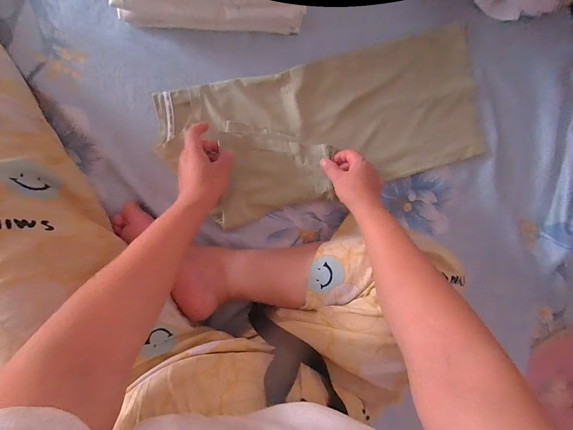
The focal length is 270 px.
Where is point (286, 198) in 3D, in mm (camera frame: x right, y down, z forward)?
(0, -28, 467)

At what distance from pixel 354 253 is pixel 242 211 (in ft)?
0.63

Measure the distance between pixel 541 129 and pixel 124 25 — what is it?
75.9 centimetres

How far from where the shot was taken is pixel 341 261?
390 mm

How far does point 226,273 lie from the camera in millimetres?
410

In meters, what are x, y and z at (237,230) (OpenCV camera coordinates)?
(-0.082, 0.026, 0.457)

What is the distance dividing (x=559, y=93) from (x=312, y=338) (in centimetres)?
66.4

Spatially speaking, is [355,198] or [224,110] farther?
[224,110]

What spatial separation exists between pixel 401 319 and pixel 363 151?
29.8cm

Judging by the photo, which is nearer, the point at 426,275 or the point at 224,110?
the point at 426,275

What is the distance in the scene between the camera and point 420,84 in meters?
0.50

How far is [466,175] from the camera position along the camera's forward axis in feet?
1.72

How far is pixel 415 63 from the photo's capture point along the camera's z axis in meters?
0.49

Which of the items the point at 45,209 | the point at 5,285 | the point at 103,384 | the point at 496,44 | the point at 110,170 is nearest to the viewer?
the point at 103,384

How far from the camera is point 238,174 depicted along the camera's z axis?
445 millimetres

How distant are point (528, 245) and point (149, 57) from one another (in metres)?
0.79

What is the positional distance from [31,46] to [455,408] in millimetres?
668

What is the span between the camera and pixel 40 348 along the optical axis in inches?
8.13

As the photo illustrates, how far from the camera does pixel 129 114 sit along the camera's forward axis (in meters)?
0.41

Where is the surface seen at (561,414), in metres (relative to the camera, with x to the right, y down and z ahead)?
(0.605, 0.440, 0.597)

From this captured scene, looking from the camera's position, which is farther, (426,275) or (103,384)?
(426,275)

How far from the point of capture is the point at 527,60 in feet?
1.66

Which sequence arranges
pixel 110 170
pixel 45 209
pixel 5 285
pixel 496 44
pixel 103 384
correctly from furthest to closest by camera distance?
pixel 496 44 → pixel 110 170 → pixel 45 209 → pixel 5 285 → pixel 103 384
